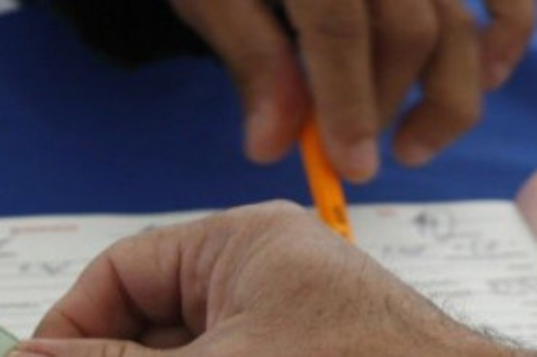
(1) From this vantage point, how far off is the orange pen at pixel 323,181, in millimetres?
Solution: About 900 millimetres.
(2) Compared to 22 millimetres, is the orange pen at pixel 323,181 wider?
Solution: No
